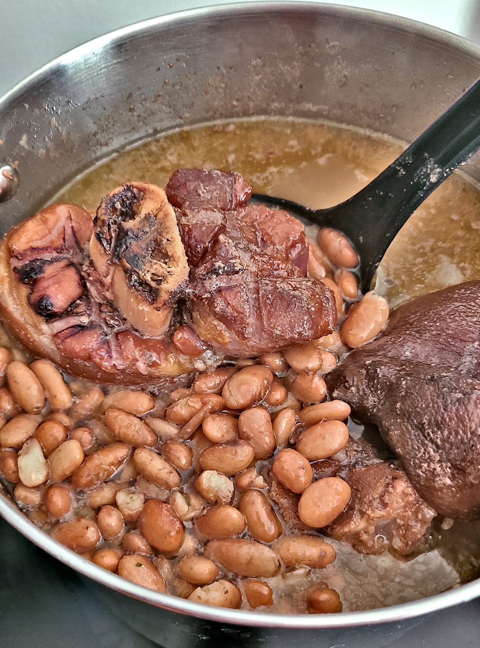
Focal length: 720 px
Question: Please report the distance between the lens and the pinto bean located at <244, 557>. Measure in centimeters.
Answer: About 16.9 centimeters from the camera.

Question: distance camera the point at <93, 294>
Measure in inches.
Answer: It's roughly 7.5 inches from the lens.

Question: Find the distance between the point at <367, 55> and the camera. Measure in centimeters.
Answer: The point at <367, 55> sits about 23.8 centimeters away.

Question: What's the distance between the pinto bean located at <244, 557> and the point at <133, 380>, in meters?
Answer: About 0.056 meters, straight-line.

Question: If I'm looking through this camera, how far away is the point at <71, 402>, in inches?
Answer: The depth is 7.6 inches.

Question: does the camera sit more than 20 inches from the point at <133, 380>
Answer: no

